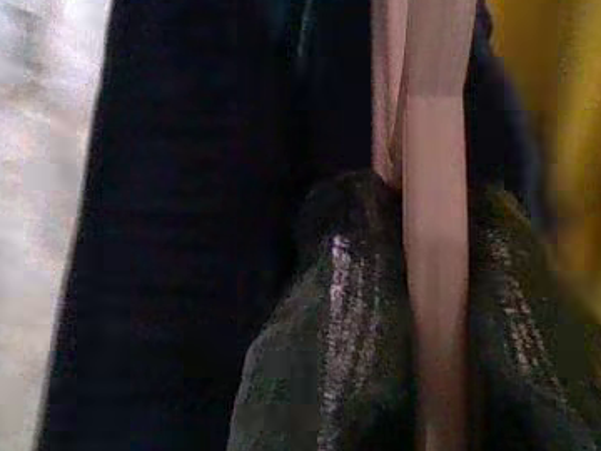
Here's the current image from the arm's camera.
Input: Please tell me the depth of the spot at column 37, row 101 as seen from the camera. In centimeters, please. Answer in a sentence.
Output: Seen from the camera, the spot at column 37, row 101 lies at a depth of 98.7 centimeters.
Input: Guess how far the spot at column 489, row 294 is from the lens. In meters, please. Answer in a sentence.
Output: The spot at column 489, row 294 sits 0.067 meters from the camera.
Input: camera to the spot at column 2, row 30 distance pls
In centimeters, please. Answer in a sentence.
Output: In camera coordinates, the spot at column 2, row 30 has a depth of 106.5 centimeters.
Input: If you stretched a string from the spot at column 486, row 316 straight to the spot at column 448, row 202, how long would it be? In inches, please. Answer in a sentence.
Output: Between the spot at column 486, row 316 and the spot at column 448, row 202, the distance is 0.5 inches.
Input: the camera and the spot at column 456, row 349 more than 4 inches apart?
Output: No
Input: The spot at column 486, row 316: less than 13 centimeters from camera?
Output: Yes
